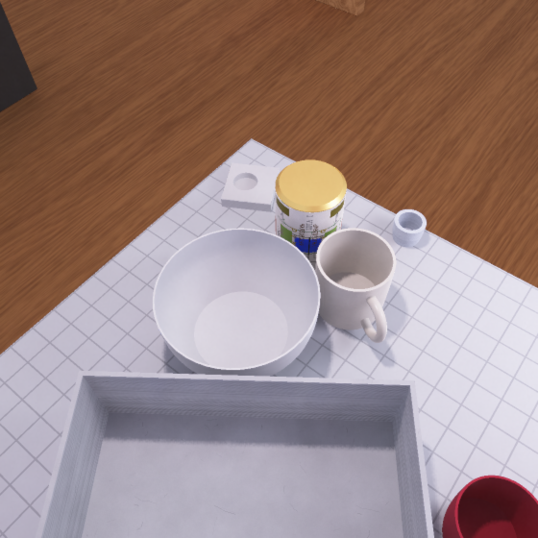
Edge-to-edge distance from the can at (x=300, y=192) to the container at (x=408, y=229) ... 66 mm
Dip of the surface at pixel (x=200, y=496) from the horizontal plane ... 0 deg
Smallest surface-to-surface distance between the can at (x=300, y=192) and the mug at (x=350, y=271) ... 10 mm
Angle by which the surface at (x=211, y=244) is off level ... 86 deg
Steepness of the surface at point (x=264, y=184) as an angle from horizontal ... 0 deg
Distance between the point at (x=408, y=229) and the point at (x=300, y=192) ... 178 mm
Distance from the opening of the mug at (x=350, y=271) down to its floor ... 73 mm
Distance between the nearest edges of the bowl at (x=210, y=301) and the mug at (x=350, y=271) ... 6 mm
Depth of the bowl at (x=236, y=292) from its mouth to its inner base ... 74 mm
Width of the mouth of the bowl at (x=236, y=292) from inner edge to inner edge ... 155 mm
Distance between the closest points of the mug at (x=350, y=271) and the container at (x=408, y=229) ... 61 mm
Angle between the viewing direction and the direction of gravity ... 35 deg
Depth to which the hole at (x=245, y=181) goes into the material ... 9 mm
